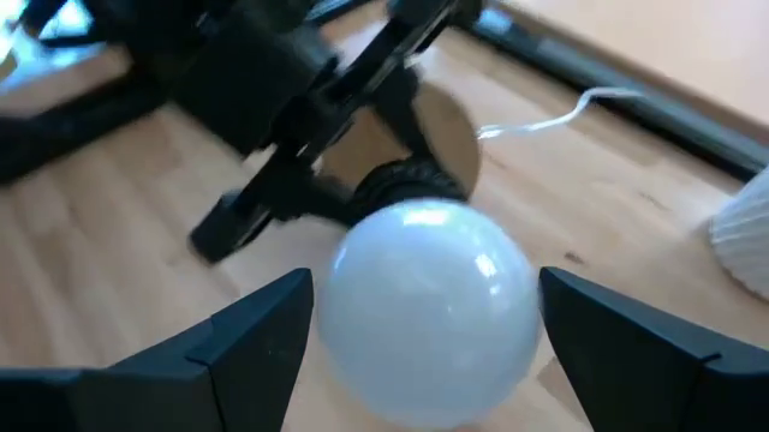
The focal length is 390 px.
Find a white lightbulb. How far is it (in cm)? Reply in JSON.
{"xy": [429, 313], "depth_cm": 9.1}
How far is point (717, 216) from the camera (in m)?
0.372
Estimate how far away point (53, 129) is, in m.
0.434
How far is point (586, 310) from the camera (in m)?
0.083
